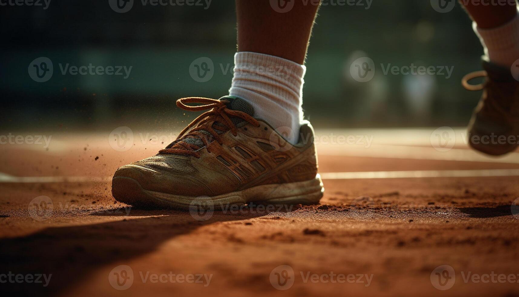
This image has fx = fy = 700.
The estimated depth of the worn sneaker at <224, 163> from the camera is 976 mm.
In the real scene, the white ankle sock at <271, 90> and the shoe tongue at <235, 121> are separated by 81 mm, point to point.
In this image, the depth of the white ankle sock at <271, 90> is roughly 1039 mm.
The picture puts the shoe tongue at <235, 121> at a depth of 999 mm.
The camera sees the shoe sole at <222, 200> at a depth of 966 mm.
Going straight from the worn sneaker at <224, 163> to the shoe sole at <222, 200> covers 52 mm.
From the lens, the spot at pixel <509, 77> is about 1216 mm away.
